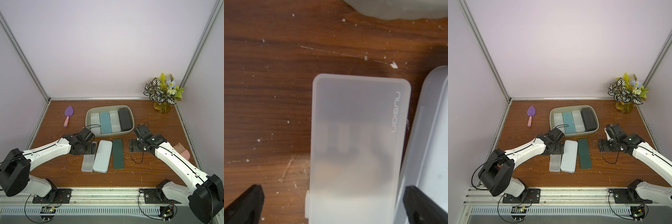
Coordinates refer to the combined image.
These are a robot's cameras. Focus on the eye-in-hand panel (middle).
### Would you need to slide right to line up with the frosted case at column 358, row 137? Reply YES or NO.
YES

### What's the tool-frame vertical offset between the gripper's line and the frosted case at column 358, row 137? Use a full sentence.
In the end effector frame, the vertical misalignment between the approach axis and the frosted case at column 358, row 137 is 0.022 metres up.

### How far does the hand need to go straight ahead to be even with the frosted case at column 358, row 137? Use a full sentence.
Depth-wise, along the approach, the frosted case at column 358, row 137 lies in front of the fingers by 0.019 metres.

